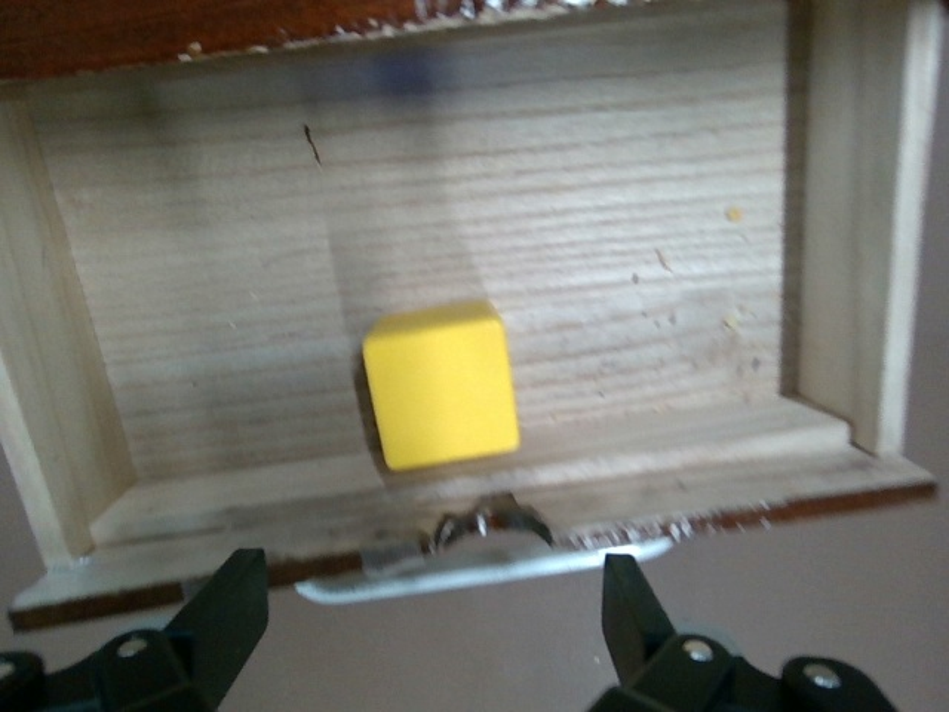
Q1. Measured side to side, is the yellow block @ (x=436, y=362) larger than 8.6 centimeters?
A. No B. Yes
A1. A.

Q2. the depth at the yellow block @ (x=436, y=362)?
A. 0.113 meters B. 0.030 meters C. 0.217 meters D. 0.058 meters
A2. C.

